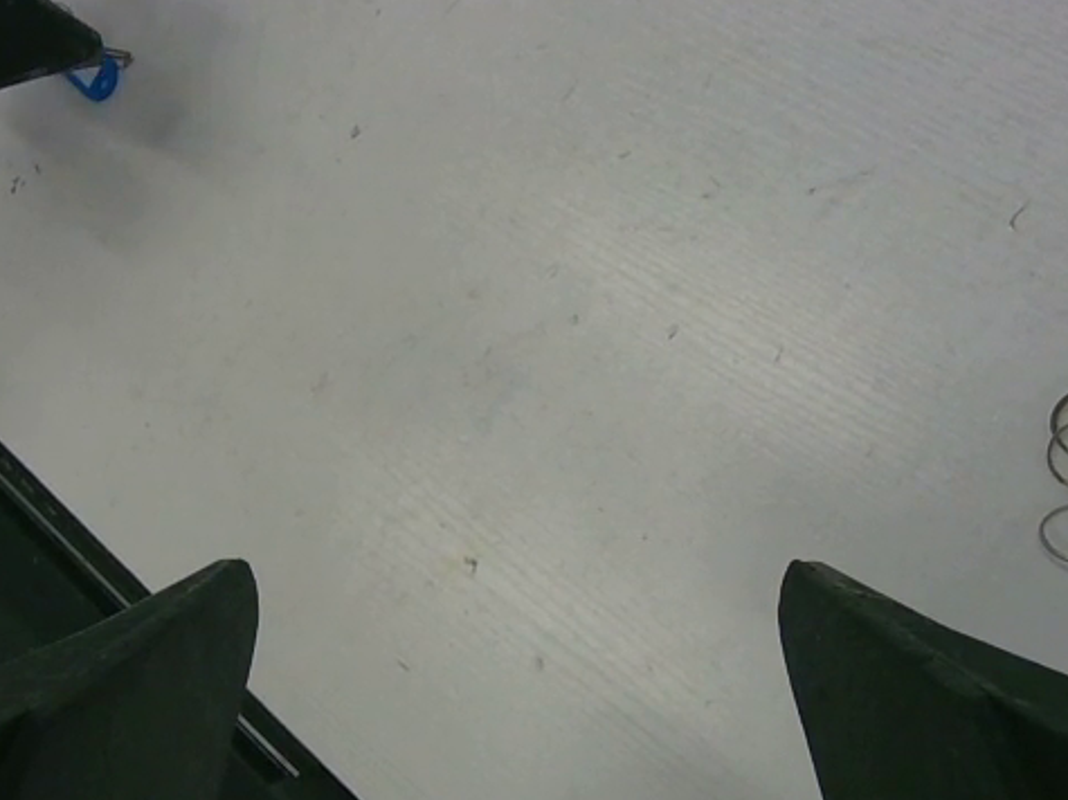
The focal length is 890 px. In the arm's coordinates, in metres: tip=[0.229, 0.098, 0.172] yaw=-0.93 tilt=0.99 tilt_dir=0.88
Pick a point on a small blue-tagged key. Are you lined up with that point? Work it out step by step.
Small blue-tagged key: pixel (95, 84)
Where the gripper would land, going straight down: (696, 560)
Offset right in the image ≈ -0.288 m
Offset up in the image ≈ 0.229 m
Image right, in the arm's axes = (cos(yaw), sin(yaw)) = (cos(-0.93), sin(-0.93)) = (0.598, -0.802)
Image up, in the arm's axes = (-sin(yaw), cos(yaw)) = (0.802, 0.598)
Move = offset right × image right + offset up × image up = -0.288 × (0.598, -0.802) + 0.229 × (0.802, 0.598) = (0.011, 0.368) m
New position = tip + move = (0.229, 0.098) + (0.011, 0.368) = (0.240, 0.466) m
Distance to move = √(0.011² + 0.368²) = 0.368 m
Lined up (within 0.02 m)? 0.368 ≥ 0.02, so no
